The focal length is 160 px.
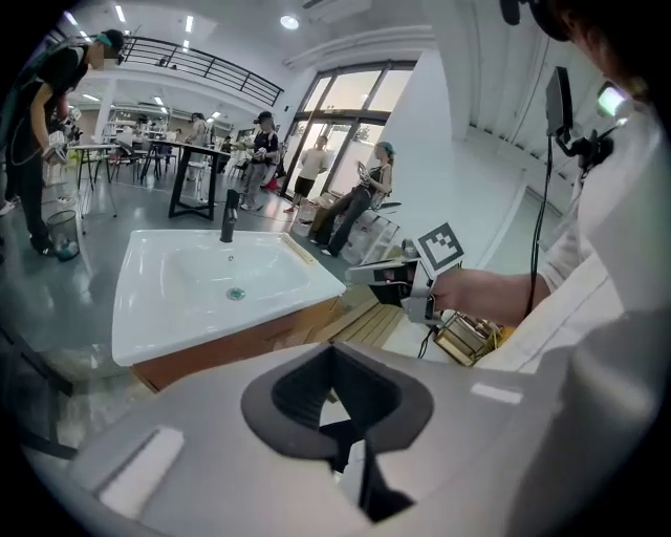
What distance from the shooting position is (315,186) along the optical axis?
362.3cm

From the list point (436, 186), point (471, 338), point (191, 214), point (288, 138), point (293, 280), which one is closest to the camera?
point (293, 280)

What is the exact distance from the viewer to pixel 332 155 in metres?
3.310

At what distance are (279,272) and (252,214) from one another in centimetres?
213.6

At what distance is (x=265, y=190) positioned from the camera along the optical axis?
4081 mm

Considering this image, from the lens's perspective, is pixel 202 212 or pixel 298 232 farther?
pixel 298 232

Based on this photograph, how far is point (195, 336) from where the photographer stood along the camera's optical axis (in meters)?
0.208

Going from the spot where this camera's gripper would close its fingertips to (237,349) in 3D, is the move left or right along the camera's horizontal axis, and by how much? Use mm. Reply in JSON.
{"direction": "left", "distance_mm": 229}

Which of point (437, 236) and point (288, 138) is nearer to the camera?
point (437, 236)

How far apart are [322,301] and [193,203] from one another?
2.263 meters

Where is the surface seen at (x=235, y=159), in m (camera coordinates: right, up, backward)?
(-3.360, 3.665, -4.277)

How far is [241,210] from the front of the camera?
215.0cm

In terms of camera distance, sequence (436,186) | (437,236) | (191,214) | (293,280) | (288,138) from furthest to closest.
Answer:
(288,138)
(436,186)
(191,214)
(293,280)
(437,236)

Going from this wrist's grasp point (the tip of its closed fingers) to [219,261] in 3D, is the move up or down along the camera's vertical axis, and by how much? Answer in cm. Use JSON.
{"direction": "up", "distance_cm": 7.0}

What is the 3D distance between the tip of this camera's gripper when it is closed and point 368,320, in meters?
1.578

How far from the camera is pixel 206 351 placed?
23.5 centimetres

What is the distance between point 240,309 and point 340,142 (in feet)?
13.847

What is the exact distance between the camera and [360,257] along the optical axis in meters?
2.142

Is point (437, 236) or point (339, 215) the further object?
point (339, 215)

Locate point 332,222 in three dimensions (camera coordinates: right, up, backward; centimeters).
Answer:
(-1.5, 61.5, -214.7)

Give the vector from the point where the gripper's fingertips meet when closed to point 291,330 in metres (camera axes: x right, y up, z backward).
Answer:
(-0.136, -0.141, -0.345)

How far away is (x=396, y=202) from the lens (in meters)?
2.245

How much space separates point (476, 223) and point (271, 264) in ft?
8.205

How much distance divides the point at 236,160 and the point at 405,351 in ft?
21.701

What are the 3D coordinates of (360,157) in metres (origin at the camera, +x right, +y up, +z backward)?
(0.567, 2.367, -3.004)

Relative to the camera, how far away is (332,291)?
1.708 ft

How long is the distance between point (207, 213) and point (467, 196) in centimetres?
333.0
